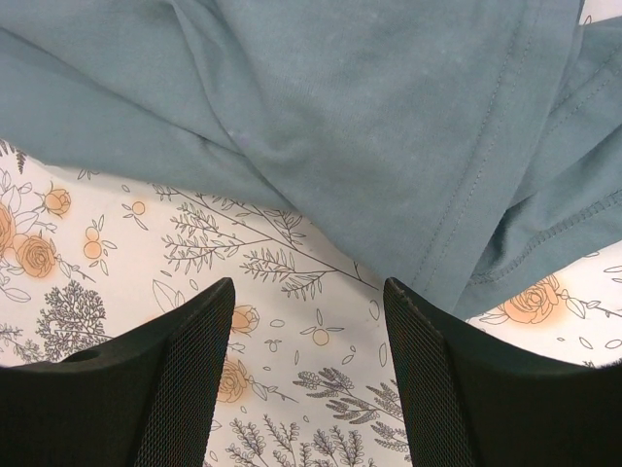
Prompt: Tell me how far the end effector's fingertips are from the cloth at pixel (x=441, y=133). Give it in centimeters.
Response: 8.7 centimeters

